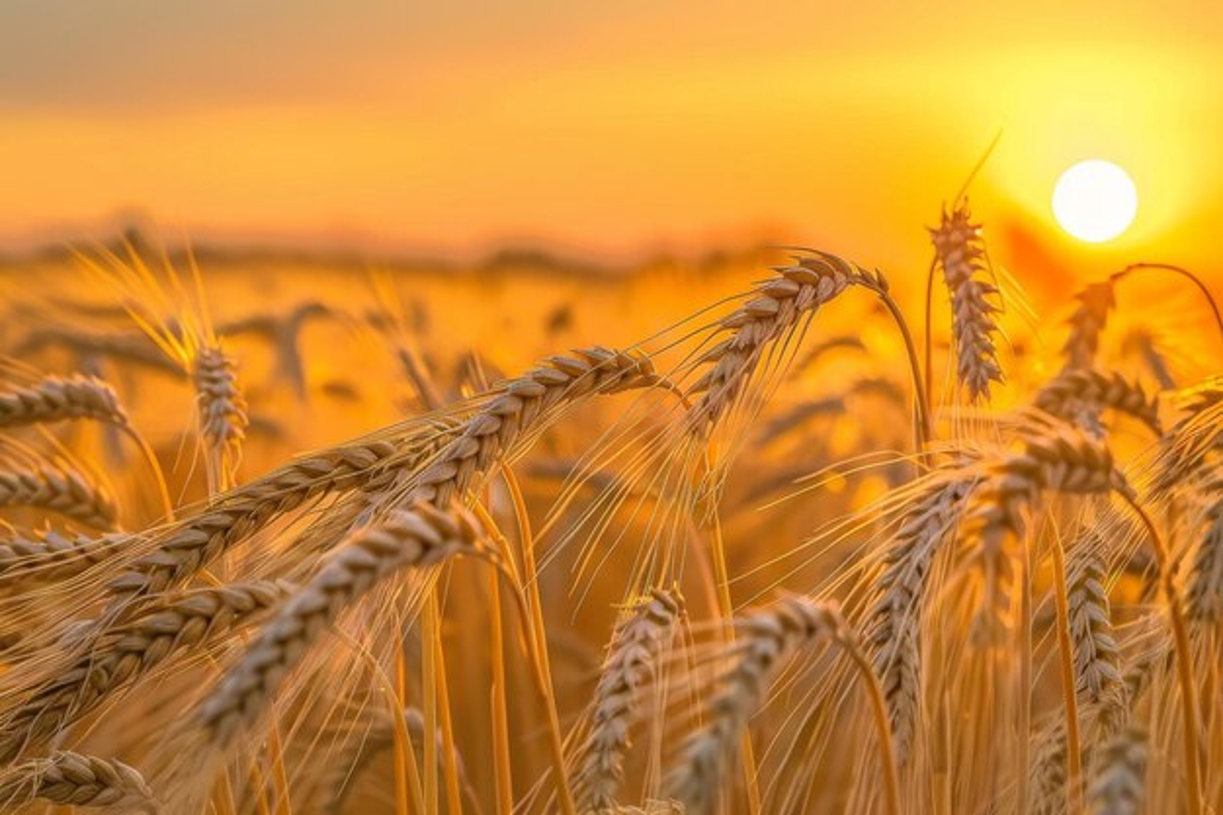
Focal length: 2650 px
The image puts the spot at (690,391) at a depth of 62.6 centimetres.
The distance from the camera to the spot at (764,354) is 64.3 centimetres.
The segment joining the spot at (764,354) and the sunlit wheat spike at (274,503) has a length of 12.4 centimetres.
